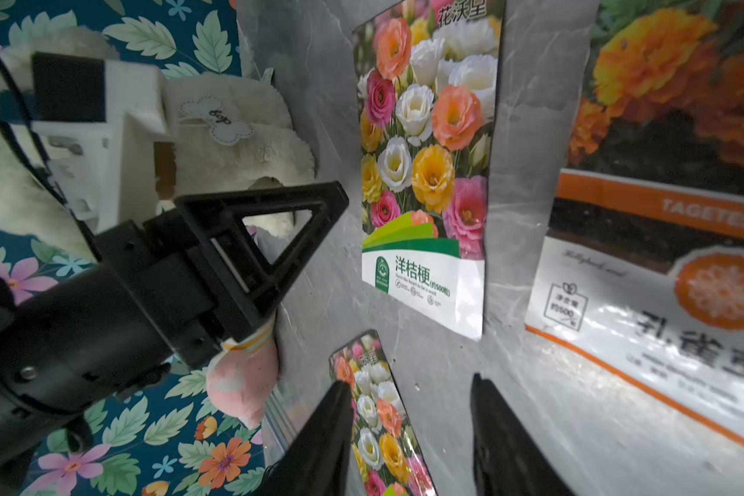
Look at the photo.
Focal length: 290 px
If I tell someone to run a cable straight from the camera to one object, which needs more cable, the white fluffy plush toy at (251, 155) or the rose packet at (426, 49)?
the white fluffy plush toy
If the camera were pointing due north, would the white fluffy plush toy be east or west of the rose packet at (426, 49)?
west
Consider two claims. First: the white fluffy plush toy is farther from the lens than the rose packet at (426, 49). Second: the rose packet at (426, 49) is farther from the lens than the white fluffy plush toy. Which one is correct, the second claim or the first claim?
the first claim
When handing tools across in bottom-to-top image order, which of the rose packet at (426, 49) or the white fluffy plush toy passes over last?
the rose packet
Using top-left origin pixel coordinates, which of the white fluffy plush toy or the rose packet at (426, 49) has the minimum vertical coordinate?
the rose packet
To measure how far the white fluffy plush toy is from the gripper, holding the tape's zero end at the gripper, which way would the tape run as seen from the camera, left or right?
left
